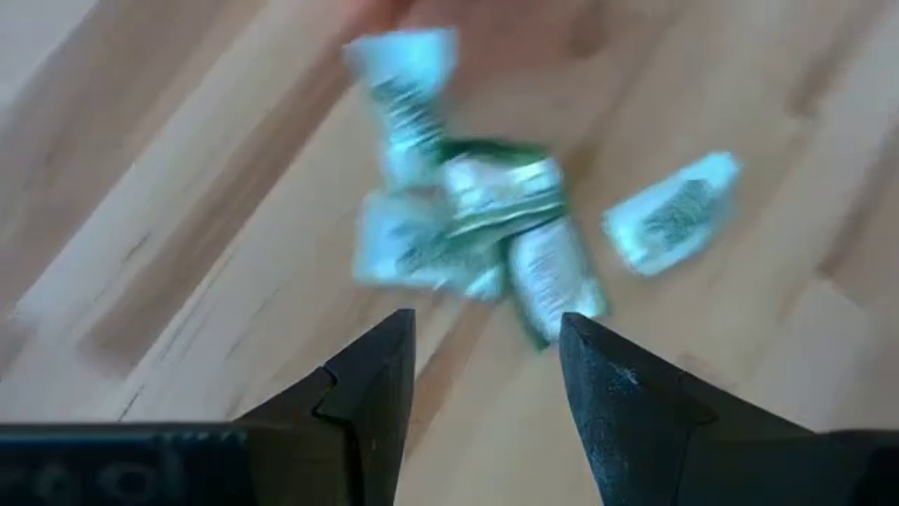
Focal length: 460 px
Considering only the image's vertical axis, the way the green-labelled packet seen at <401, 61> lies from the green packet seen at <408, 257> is up.
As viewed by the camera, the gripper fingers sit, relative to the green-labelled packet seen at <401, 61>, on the right.
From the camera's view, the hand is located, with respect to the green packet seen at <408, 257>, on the right.
